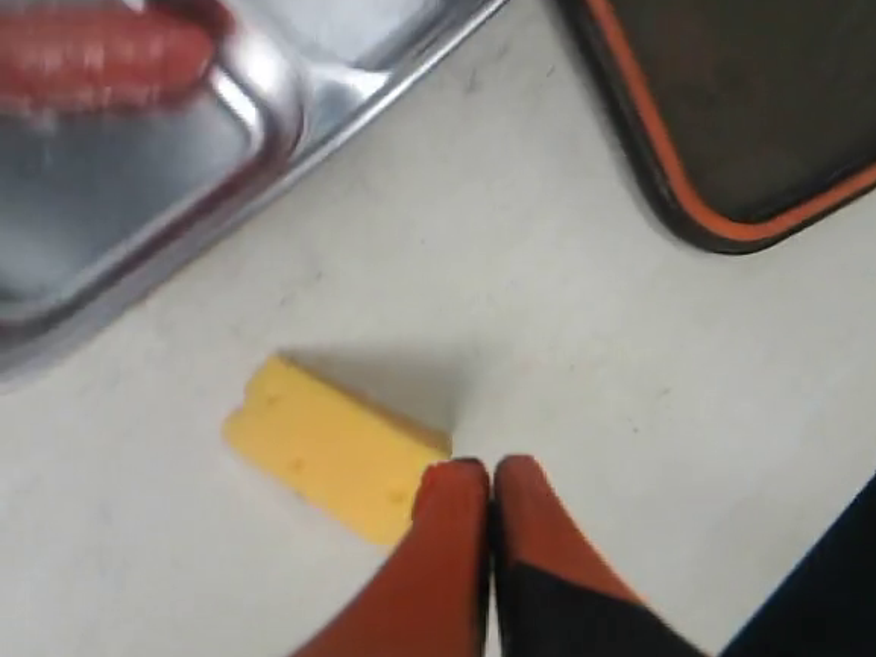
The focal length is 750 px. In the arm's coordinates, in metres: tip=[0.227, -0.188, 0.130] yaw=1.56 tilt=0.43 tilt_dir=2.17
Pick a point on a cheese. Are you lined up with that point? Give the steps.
Cheese: at (352, 457)
Going straight down, the gripper lands at: (344, 370)
Offset right in the picture ≈ -0.003 m
Offset up in the picture ≈ -0.021 m
Picture right, in the arm's axes = (cos(yaw), sin(yaw)) = (cos(1.56), sin(1.56)) = (0.011, 1.000)
Picture up, in the arm's axes = (-sin(yaw), cos(yaw)) = (-1.000, 0.011)
Move = offset right × picture right + offset up × picture up = -0.003 × (0.011, 1.000) + (-0.021) × (-1.000, 0.011) = (0.021, -0.003) m
Goal = tip + move = (0.227, -0.188) + (0.021, -0.003) = (0.248, -0.191) m
Length of the move = √(0.021² + (-0.003)²) = 0.021 m
Lined up (within 0.02 m)? 0.021 ≥ 0.02, so no
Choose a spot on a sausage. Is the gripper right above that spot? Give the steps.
Sausage: at (99, 55)
Going straight down, the gripper lands at: (344, 370)
Offset right in the picture ≈ -0.064 m
Offset up in the picture ≈ 0.091 m
Picture right, in the arm's axes = (cos(yaw), sin(yaw)) = (cos(1.56), sin(1.56)) = (0.011, 1.000)
Picture up, in the arm's axes = (-sin(yaw), cos(yaw)) = (-1.000, 0.011)
Move = offset right × picture right + offset up × picture up = -0.064 × (0.011, 1.000) + 0.091 × (-1.000, 0.011) = (-0.092, -0.063) m
Goal = tip + move = (0.227, -0.188) + (-0.092, -0.063) = (0.135, -0.251) m
Length of the move = √((-0.092)² + (-0.063)²) = 0.112 m
Lined up (within 0.02 m)? 0.112 ≥ 0.02, so no
